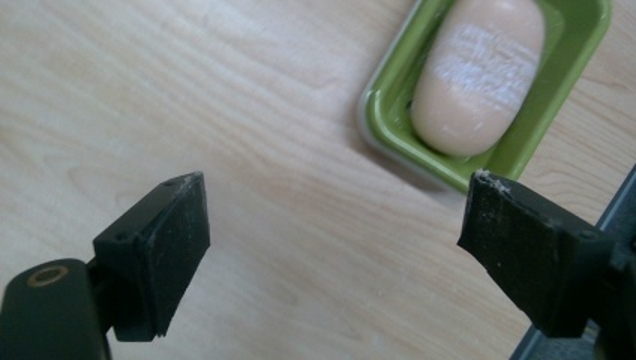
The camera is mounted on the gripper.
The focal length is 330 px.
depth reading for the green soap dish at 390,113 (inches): 6.8
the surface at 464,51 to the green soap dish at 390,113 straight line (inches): 1.9
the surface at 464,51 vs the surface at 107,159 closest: surface at 464,51
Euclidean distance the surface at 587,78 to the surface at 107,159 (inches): 11.9
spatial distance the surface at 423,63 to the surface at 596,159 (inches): 5.6
